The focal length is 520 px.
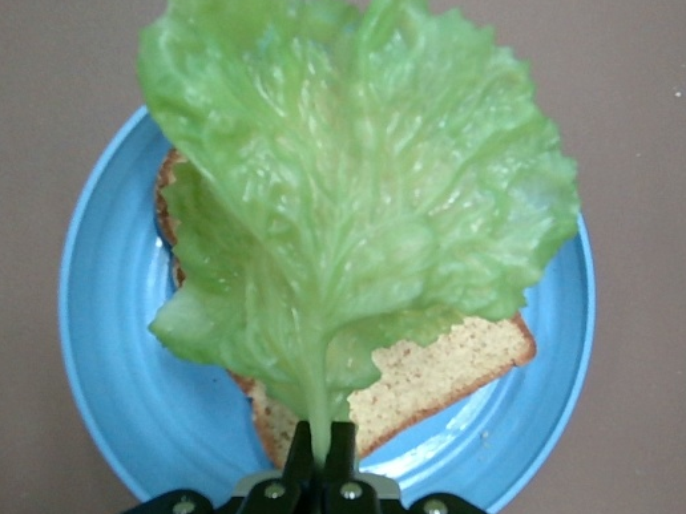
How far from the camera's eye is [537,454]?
199 mm

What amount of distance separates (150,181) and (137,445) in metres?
0.096

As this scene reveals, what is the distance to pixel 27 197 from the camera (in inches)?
7.98

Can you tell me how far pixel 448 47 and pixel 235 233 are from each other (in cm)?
6.7

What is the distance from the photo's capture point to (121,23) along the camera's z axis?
0.213m

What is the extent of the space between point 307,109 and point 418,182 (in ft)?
0.098

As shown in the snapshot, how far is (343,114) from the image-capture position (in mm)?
116

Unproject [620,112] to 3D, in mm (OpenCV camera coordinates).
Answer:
(141, -74, 257)

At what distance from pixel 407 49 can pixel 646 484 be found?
0.808 feet

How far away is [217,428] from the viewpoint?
19.8 centimetres

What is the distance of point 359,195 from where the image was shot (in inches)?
4.58

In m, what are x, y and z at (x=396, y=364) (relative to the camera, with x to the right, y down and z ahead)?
(0.021, 0.043, 0.202)

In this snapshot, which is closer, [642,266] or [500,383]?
[500,383]

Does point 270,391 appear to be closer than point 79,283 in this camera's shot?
Yes

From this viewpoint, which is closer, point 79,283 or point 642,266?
point 79,283

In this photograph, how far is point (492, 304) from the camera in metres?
0.122

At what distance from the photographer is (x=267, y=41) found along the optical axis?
0.381 ft
